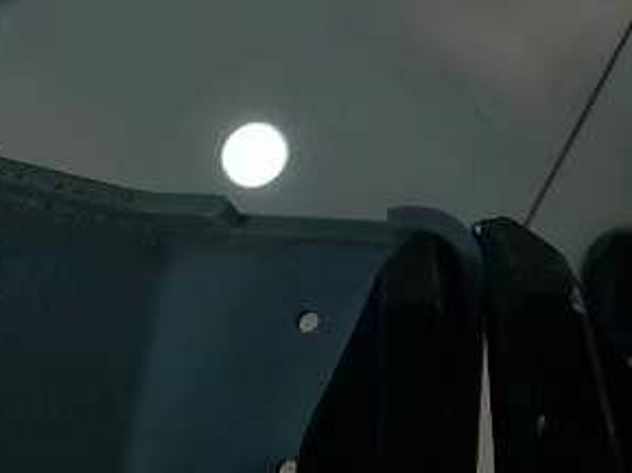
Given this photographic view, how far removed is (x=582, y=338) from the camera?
0.08 meters

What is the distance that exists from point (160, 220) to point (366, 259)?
3.2 cm

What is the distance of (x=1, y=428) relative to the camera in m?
0.13

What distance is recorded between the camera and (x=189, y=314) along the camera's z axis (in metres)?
0.13

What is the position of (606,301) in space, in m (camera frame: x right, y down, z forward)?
(0.210, 0.045, 0.638)

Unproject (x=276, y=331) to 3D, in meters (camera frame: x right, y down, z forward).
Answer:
(-0.005, 0.012, 0.125)

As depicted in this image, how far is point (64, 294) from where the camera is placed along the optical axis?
5.24 inches

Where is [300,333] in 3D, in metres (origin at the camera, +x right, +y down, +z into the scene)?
(-0.002, 0.013, 0.123)

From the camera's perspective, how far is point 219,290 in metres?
0.13

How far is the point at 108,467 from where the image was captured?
12.5cm

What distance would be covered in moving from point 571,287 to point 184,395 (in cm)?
5.9

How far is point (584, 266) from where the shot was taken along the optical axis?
25.31 inches

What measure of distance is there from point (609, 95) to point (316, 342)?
563 mm

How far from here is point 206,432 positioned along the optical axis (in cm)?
12.3

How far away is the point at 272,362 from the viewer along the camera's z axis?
0.405 feet
